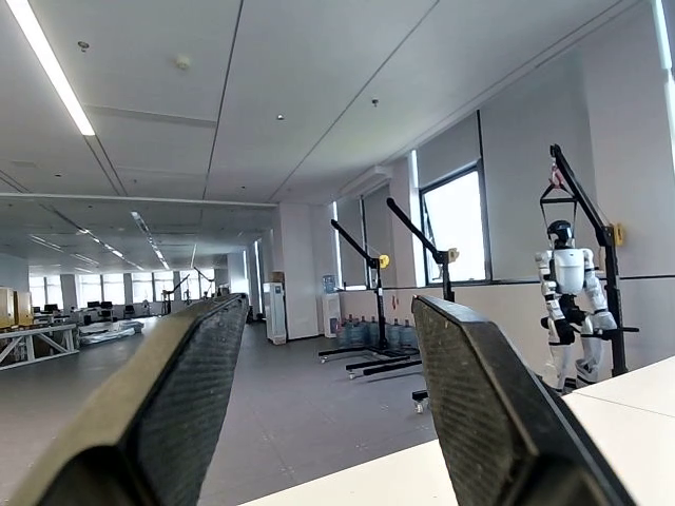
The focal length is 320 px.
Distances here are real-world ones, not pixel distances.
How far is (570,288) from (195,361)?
2.182m

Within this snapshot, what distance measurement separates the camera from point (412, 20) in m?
2.022

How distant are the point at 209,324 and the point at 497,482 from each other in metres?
0.069

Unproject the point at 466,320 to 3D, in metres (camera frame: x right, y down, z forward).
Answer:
(0.029, 0.010, 0.071)

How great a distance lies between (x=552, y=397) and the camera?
0.199 ft

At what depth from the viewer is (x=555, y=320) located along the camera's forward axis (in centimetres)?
181.2

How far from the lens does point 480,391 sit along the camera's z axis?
0.209ft

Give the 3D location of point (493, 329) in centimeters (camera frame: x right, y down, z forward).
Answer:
(3.4, 1.2, 7.0)

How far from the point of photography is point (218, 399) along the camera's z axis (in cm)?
8.2

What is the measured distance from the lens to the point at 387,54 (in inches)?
91.03

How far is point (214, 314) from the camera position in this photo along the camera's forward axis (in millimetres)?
77

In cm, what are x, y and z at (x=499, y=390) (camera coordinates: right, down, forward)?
(3.0, 2.1, 6.0)

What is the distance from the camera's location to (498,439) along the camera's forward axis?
0.060 meters

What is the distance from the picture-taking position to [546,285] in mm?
1841
